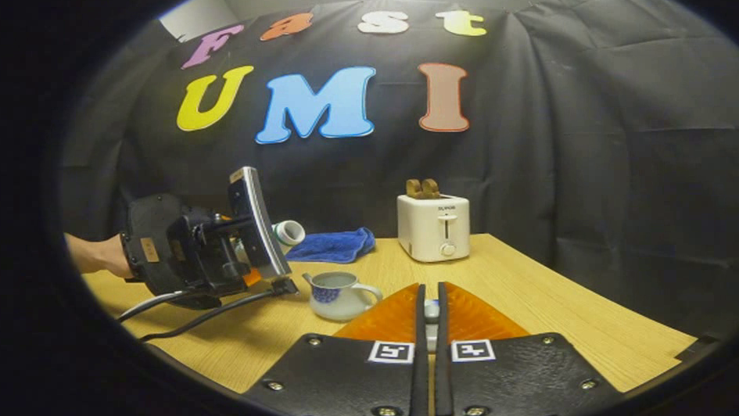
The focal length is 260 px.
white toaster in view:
YES.
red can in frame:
NO.
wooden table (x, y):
(539, 298)
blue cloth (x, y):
(331, 245)
